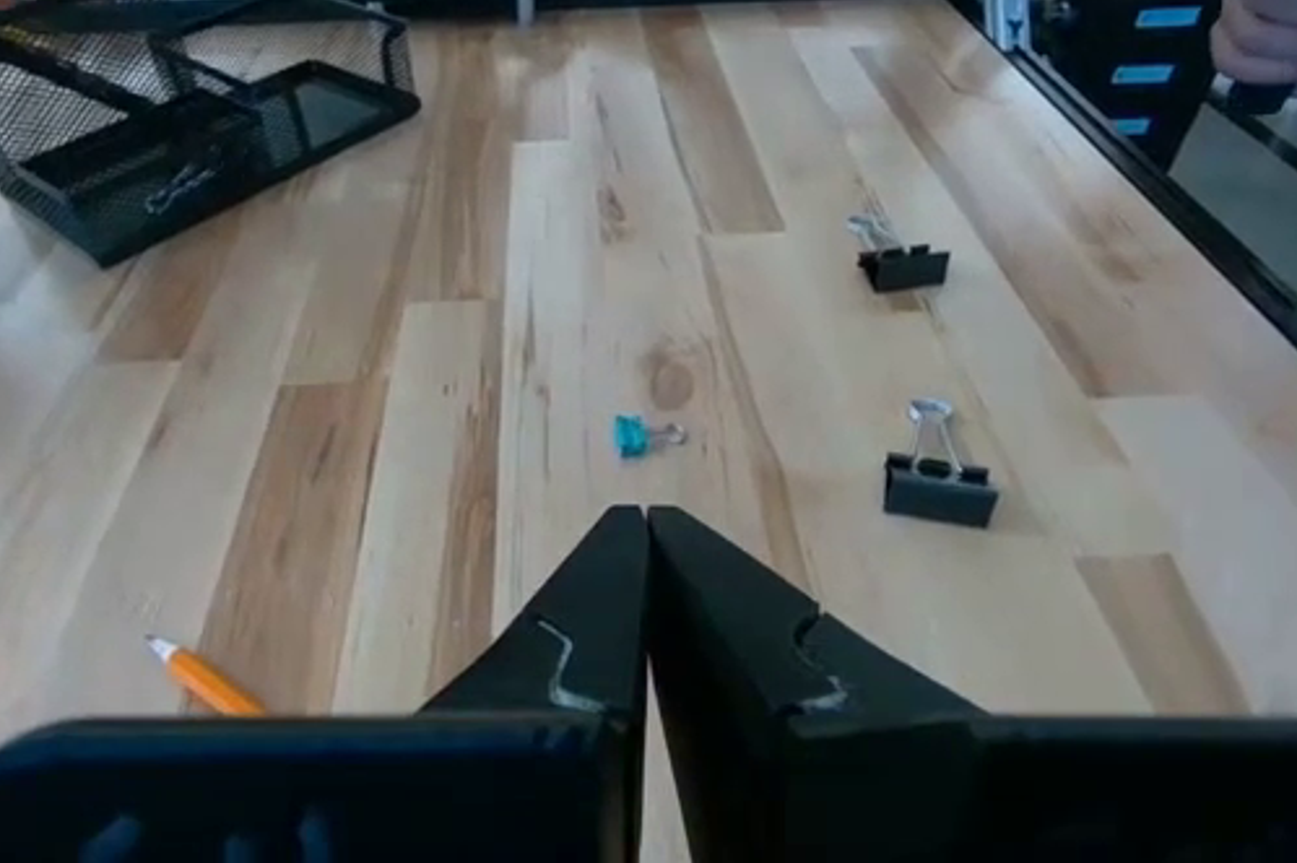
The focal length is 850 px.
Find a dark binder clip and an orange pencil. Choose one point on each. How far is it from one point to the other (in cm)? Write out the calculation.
Dark binder clip: pixel (937, 489), depth ≈ 27.1 cm
Orange pencil: pixel (193, 671), depth ≈ 24.0 cm
Gap across the image ≈ 23.1 cm
Depth gap = 27.1 − 24.0 = 3.1 cm
Straight-line distance = √(gap across the image² + depth gap²) = √(23.1² + 3.1²) = 23.3 cm
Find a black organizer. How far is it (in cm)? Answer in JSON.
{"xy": [141, 113], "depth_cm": 43.9}
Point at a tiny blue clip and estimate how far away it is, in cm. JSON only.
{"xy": [632, 435], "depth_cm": 30.4}
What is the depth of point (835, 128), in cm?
47.5
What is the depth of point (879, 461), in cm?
29.5
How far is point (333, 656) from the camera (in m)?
0.25
